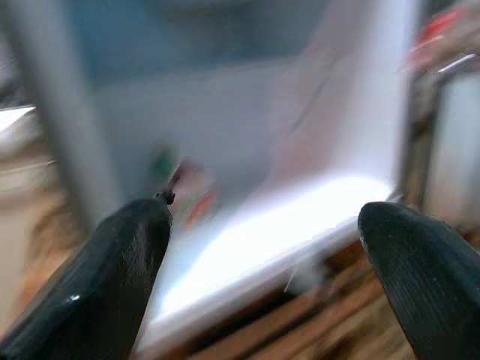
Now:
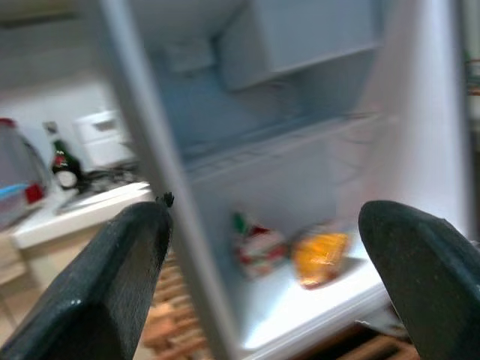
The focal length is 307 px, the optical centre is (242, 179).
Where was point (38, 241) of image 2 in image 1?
out of view
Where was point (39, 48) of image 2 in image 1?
out of view
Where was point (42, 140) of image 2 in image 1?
out of view
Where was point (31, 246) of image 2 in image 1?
out of view
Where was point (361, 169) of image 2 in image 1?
[302, 118]
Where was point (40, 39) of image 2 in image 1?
out of view
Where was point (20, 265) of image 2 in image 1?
out of view
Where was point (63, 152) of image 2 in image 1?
out of view
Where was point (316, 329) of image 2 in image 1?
[240, 295]
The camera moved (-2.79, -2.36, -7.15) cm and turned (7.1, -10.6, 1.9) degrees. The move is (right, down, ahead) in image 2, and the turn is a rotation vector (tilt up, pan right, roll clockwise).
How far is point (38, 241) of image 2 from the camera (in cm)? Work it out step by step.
Match in image 1: out of view, so can't triangulate
Estimated depth ≈ 61.8 cm
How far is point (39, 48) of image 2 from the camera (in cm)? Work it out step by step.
Match in image 1: out of view, so can't triangulate
Estimated depth ≈ 89.4 cm
